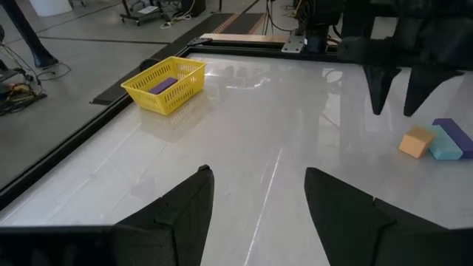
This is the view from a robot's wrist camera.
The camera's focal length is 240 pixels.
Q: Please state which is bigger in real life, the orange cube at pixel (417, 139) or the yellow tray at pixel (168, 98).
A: yellow tray
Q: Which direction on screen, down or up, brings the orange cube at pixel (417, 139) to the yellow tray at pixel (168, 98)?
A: up
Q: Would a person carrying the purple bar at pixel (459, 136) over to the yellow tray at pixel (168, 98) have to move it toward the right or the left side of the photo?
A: left
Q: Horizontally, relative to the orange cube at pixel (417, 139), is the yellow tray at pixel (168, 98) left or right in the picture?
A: left
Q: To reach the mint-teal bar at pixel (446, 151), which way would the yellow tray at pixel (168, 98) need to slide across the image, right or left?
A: right
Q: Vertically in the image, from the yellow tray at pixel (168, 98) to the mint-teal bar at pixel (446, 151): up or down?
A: down
